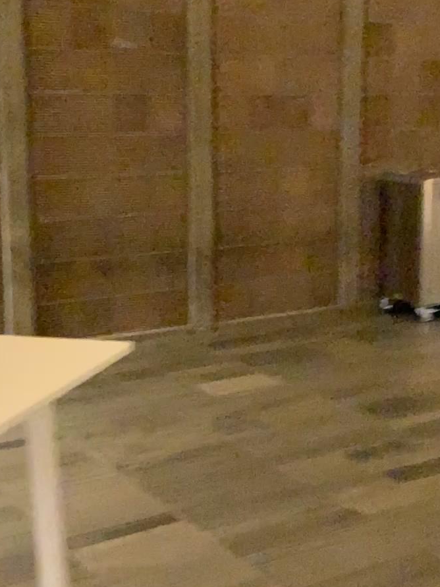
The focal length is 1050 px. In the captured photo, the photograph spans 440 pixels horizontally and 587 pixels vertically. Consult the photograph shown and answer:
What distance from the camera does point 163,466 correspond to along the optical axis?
448 centimetres

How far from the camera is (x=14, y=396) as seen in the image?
4.53 feet

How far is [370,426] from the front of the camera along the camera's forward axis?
16.2 ft

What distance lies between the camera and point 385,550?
12.0 feet

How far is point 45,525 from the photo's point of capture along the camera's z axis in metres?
1.62

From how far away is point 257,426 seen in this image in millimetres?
4970
